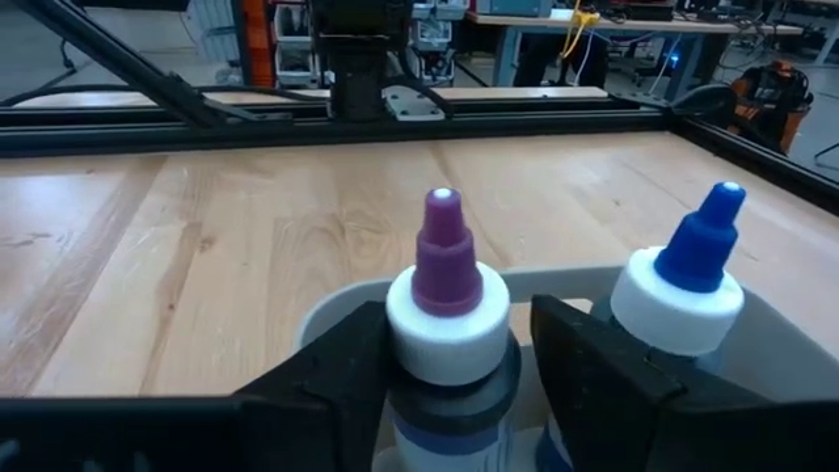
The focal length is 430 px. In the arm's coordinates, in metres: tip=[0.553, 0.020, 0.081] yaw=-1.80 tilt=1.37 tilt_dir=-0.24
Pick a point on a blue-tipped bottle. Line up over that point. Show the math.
Blue-tipped bottle: at (683, 285)
Spot straight below the gripper: (462, 310)
Offset right in the picture ≈ 0.052 m
Offset up in the picture ≈ -0.003 m
Picture right, in the arm's axes = (cos(yaw), sin(yaw)) = (cos(-1.80), sin(-1.80)) = (-0.227, -0.974)
Picture up, in the arm's axes = (-sin(yaw), cos(yaw)) = (0.974, -0.227)
Move = offset right × picture right + offset up × picture up = 0.052 × (-0.227, -0.974) + (-0.003) × (0.974, -0.227) = (-0.015, -0.050) m
Target = tip + move = (0.553, 0.020) + (-0.015, -0.050) = (0.538, -0.030) m
Length of the move = √((-0.015)² + (-0.050)²) = 0.052 m
Lined up before the move (within 0.02 m)? 0.052 ≥ 0.02, so no
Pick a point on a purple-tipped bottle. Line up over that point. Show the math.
Purple-tipped bottle: at (446, 304)
Spot straight below the gripper: (462, 310)
Offset right in the picture ≈ -0.006 m
Offset up in the picture ≈ -0.016 m
Picture right, in the arm's axes = (cos(yaw), sin(yaw)) = (cos(-1.80), sin(-1.80)) = (-0.227, -0.974)
Picture up, in the arm's axes = (-sin(yaw), cos(yaw)) = (0.974, -0.227)
Move = offset right × picture right + offset up × picture up = -0.006 × (-0.227, -0.974) + (-0.016) × (0.974, -0.227) = (-0.014, 0.009) m
Target = tip + move = (0.553, 0.020) + (-0.014, 0.009) = (0.539, 0.029) m
Length of the move = √((-0.014)² + 0.009²) = 0.017 m
Lined up before the move (within 0.02 m)? 0.017 < 0.02, so yes
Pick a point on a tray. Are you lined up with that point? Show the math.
Tray: at (333, 308)
Spot straight below the gripper: (462, 310)
Offset right in the picture ≈ -0.035 m
Offset up in the picture ≈ 0.007 m
Picture right, in the arm's axes = (cos(yaw), sin(yaw)) = (cos(-1.80), sin(-1.80)) = (-0.227, -0.974)
Picture up, in the arm's axes = (-sin(yaw), cos(yaw)) = (0.974, -0.227)
Move = offset right × picture right + offset up × picture up = -0.035 × (-0.227, -0.974) + 0.007 × (0.974, -0.227) = (0.015, 0.033) m
Target = tip + move = (0.553, 0.020) + (0.015, 0.033) = (0.568, 0.053) m
Length of the move = √(0.015² + 0.033²) = 0.036 m
Lined up (within 0.02 m)? 0.036 ≥ 0.02, so no
